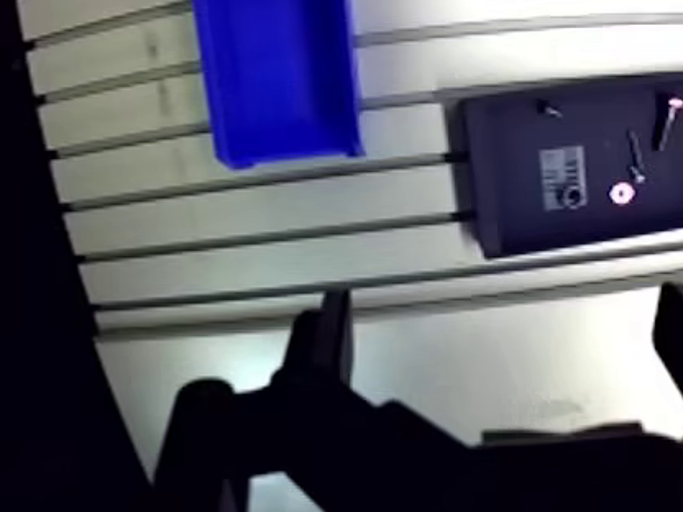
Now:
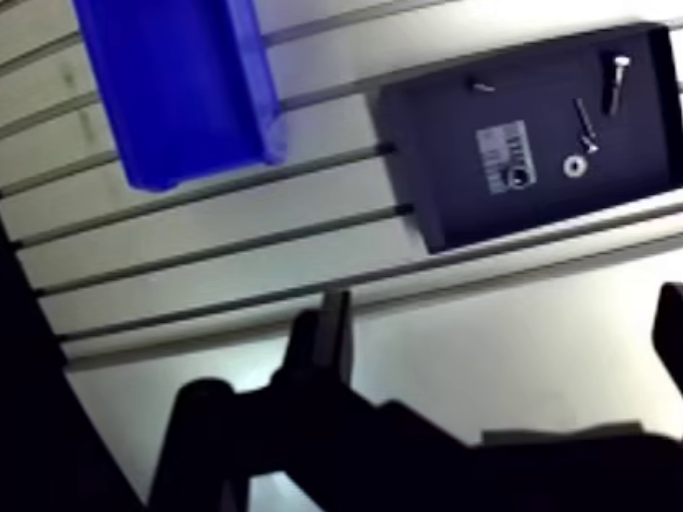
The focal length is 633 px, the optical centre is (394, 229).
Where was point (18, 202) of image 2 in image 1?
[77, 165]
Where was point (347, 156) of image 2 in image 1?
[415, 160]
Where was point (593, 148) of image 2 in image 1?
[640, 178]
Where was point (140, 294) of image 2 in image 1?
[190, 271]
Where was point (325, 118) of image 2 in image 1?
[403, 122]
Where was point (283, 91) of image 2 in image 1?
[366, 90]
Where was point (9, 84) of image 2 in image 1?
[87, 46]
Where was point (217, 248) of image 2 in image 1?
[276, 234]
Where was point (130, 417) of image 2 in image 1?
[153, 393]
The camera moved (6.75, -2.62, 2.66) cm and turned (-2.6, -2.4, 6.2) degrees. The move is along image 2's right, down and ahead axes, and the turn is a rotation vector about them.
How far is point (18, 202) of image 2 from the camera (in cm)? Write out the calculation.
Match in image 1: (77, 165)
Lens distortion: too large to triangulate
Depth ≈ 48.1 cm
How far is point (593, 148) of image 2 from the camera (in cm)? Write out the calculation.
Match in image 1: (640, 178)
Lens distortion: too large to triangulate
Depth ≈ 45.1 cm
